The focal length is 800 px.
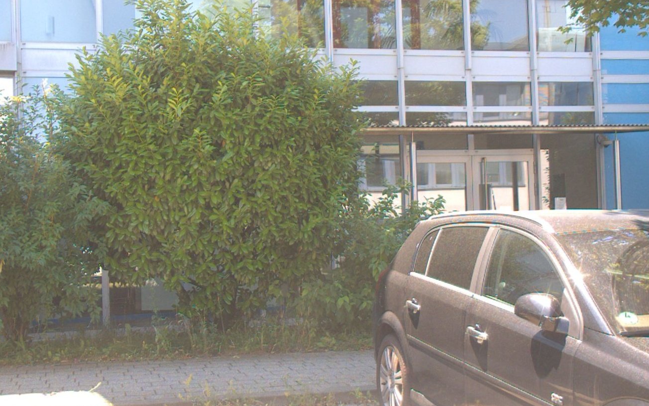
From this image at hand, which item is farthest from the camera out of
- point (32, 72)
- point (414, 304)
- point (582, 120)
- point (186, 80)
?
point (582, 120)

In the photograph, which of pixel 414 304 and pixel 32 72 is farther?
pixel 32 72

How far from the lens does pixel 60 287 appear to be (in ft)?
25.2

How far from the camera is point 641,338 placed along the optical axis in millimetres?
3432

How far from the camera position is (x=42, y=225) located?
771 cm

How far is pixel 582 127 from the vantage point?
14.8 metres

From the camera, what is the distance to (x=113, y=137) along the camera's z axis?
7.99 m

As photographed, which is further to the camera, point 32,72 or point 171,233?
point 32,72

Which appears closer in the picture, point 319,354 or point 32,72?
point 319,354

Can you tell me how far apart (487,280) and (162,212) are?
430cm

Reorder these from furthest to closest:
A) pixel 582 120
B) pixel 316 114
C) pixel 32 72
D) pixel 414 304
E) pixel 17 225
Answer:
pixel 582 120 > pixel 32 72 > pixel 316 114 > pixel 17 225 > pixel 414 304

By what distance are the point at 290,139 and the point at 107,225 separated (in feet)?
6.75

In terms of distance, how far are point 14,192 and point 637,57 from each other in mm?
11067

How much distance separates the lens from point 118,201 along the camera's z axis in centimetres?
832

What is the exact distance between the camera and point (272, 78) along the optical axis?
8.40m

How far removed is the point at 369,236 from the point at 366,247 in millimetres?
408

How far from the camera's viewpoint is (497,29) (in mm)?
16856

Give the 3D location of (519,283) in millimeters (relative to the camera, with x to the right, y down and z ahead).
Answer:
(1058, 418, 4434)

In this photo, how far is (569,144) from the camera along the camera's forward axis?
49.7ft

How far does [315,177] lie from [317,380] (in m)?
2.43

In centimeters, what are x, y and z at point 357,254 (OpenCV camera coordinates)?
(37, 56, 929)

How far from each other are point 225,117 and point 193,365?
232 centimetres

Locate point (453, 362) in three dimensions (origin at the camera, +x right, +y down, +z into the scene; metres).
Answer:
(0.76, 0.90, 4.82)
